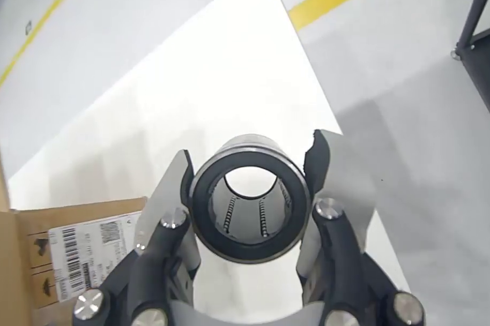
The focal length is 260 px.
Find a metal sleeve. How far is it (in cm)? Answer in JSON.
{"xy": [250, 250], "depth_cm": 10.5}
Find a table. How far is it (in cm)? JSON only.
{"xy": [223, 58], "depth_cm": 32.3}
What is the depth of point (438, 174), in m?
0.698
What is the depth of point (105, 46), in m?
1.622
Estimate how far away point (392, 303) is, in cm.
6.6
